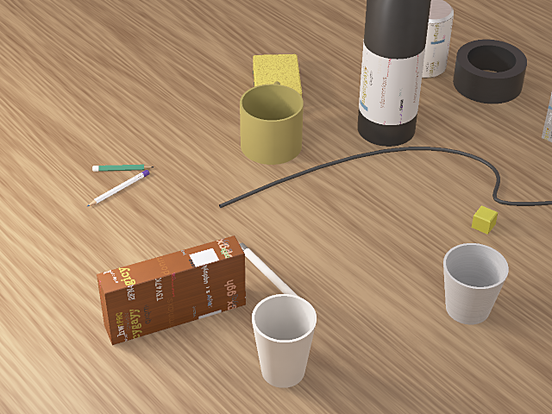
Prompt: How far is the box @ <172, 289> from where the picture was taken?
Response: roughly 1.26 m

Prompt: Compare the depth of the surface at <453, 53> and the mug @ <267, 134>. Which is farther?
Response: the surface at <453, 53>

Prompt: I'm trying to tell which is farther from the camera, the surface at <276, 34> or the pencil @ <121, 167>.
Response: the surface at <276, 34>

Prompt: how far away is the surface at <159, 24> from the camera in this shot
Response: roughly 1.82 m

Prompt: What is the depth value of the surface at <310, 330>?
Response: roughly 1.18 m

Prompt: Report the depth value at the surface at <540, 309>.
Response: roughly 1.33 m

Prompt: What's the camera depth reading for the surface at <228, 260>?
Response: roughly 1.26 m

